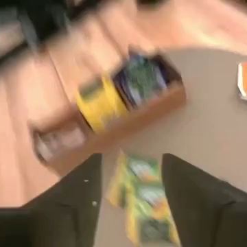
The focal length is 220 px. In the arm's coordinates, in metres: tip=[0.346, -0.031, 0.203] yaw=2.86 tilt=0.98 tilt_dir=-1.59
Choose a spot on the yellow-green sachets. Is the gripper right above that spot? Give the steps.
Yellow-green sachets: at (143, 196)
Spot straight below the gripper: (183, 225)
Error right in the image ≈ -0.045 m
Error up in the image ≈ 0.040 m
Image right, in the arm's axes = (cos(yaw), sin(yaw)) = (cos(2.86), sin(2.86)) = (-0.961, 0.278)
Image up, in the arm's axes = (-sin(yaw), cos(yaw)) = (-0.278, -0.961)
Move = error right × image right + error up × image up = -0.045 × (-0.961, 0.278) + 0.040 × (-0.278, -0.961) = (0.032, -0.051) m
Goal = tip + move = (0.346, -0.031) + (0.032, -0.051) = (0.378, -0.082) m
Distance to move = √(0.032² + (-0.051)²) = 0.060 m
Lined up (within 0.02 m)? 0.060 ≥ 0.02, so no
